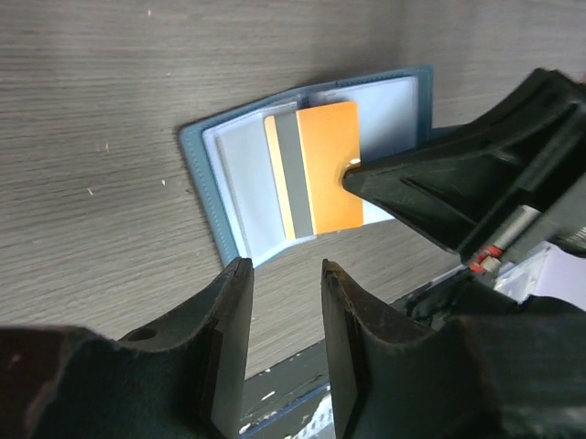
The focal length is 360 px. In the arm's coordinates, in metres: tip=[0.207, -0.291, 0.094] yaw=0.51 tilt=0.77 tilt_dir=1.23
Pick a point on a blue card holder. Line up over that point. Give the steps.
Blue card holder: pixel (389, 139)
Where the gripper would land: (206, 210)
Error right in the image ≈ 0.113 m
Error up in the image ≈ 0.034 m
Image right, in the arm's axes = (cos(yaw), sin(yaw)) = (cos(0.51), sin(0.51)) = (0.873, 0.488)
Image up, in the arm's axes = (-sin(yaw), cos(yaw)) = (-0.488, 0.873)
Move = error right × image right + error up × image up = 0.113 × (0.873, 0.488) + 0.034 × (-0.488, 0.873) = (0.082, 0.085) m
Target = tip + move = (0.207, -0.291) + (0.082, 0.085) = (0.289, -0.206) m
Length of the move = √(0.082² + 0.085²) = 0.118 m
Already lined up (within 0.02 m)? 0.118 ≥ 0.02, so no
